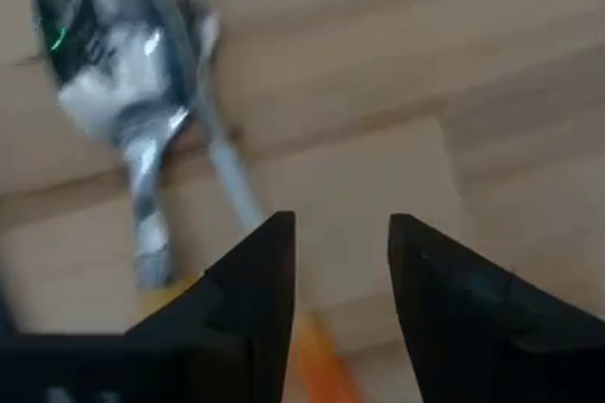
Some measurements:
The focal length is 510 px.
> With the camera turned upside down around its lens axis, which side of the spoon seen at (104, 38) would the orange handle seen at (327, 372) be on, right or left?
left
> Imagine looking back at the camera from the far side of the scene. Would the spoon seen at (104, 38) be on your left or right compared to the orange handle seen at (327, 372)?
right
